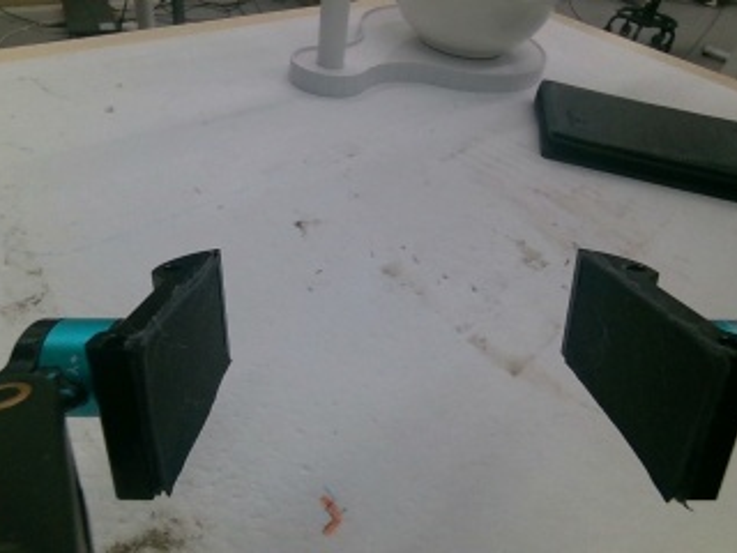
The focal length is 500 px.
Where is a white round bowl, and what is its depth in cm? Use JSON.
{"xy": [468, 28], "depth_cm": 38.2}
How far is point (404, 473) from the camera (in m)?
0.162
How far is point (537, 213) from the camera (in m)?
0.282
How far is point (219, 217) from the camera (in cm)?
24.3
